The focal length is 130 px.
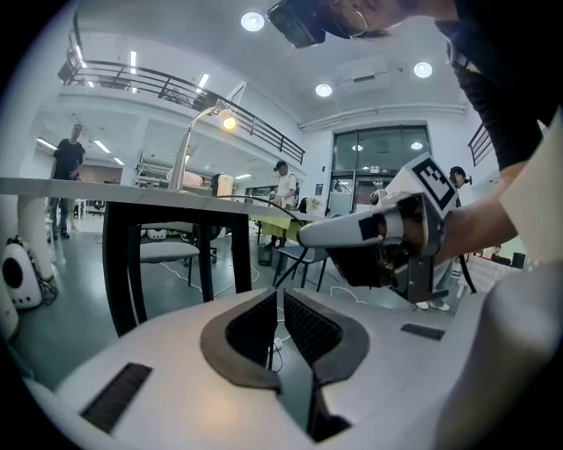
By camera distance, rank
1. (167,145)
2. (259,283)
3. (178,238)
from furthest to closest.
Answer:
(167,145) → (178,238) → (259,283)

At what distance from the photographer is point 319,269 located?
193.0 centimetres

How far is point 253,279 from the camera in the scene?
4.521ft

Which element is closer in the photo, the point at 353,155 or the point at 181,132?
the point at 181,132

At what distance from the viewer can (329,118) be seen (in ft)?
13.254

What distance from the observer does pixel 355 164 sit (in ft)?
13.684

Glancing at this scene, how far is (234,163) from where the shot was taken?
4493mm

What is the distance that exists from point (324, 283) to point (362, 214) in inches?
63.72

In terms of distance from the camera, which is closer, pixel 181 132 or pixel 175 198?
pixel 175 198

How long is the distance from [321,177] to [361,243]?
5.220 meters

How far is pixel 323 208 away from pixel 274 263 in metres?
3.461

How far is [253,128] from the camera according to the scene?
11.511 ft

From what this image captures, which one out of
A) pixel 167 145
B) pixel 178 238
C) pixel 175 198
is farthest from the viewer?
pixel 167 145

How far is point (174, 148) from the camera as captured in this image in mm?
3135

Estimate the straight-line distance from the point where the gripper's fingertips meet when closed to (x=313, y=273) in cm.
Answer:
178.8

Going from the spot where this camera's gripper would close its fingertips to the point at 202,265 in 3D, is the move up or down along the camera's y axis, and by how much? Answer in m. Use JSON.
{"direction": "down", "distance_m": 0.169}

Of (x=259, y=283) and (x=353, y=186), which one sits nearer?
(x=259, y=283)

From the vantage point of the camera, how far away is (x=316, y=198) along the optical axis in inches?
194.36

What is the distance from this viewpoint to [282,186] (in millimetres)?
2303

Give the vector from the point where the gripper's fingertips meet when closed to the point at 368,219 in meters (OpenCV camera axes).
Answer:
(0.070, -0.058, -0.002)

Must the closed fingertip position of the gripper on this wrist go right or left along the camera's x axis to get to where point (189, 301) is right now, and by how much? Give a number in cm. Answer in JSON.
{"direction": "left", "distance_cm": 71.8}

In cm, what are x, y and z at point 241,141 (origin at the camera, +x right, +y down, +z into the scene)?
(-105.3, -217.7, 311.8)

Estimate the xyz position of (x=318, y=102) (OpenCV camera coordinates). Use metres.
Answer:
(1.407, -4.708, 3.982)

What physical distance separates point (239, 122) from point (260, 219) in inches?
130.26

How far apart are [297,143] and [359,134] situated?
2445 mm

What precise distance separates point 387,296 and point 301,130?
6.267m

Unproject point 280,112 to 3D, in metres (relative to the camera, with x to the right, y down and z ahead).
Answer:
(-0.048, -4.221, 4.140)
